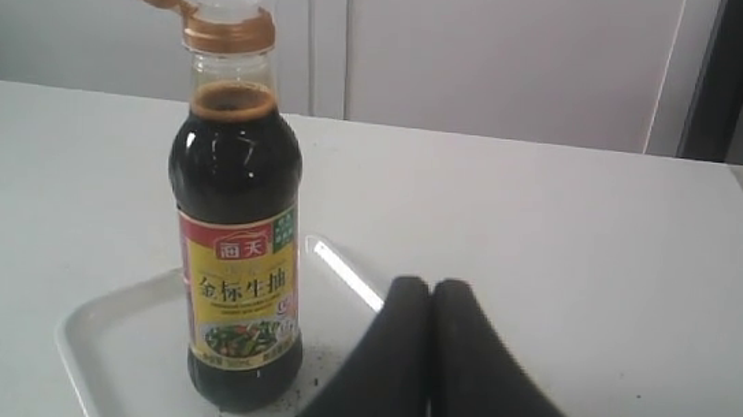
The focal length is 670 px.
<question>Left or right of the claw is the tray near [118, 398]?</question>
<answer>Left.</answer>
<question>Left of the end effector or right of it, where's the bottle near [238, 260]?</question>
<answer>Left.</answer>
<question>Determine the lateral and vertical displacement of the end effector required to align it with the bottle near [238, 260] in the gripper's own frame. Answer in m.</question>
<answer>Left 0.096 m, down 0.103 m.</answer>
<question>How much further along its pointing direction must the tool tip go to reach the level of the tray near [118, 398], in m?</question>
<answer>0.227 m.</answer>
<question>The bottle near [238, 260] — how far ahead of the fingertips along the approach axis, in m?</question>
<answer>0.206 m.</answer>
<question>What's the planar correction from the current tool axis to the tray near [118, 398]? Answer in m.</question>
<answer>Left 0.182 m, down 0.208 m.</answer>
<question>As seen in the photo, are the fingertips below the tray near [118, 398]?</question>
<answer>No.</answer>
